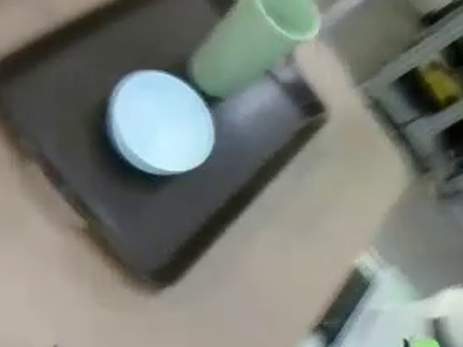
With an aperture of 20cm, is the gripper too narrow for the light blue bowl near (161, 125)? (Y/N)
N
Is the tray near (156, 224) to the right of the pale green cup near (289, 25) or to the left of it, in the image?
left
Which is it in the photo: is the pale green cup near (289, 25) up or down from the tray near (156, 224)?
up
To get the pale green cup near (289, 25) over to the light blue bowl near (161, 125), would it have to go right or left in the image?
left
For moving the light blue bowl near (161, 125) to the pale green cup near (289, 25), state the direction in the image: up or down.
up
